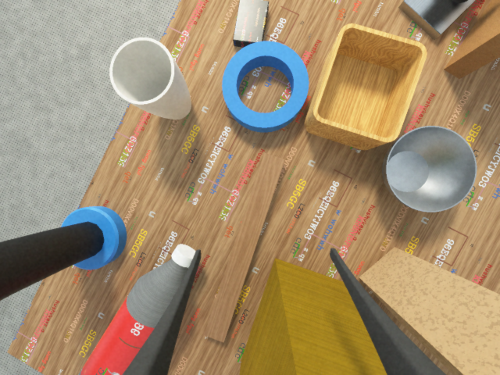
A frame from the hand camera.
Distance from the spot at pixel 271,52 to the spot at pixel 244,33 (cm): 5.1
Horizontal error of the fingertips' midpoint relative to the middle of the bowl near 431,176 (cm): 20.6
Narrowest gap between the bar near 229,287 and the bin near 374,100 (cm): 5.3
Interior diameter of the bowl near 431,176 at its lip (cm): 9.8
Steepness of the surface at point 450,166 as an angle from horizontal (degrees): 58
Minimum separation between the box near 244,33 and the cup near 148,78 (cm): 9.1
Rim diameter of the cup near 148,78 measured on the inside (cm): 6.4
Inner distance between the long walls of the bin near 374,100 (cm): 9.2
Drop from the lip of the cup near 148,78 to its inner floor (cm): 8.5
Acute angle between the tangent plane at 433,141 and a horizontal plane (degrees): 59
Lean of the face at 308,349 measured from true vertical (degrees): 0
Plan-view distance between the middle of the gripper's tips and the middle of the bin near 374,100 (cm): 20.6
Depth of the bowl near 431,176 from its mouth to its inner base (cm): 3.9
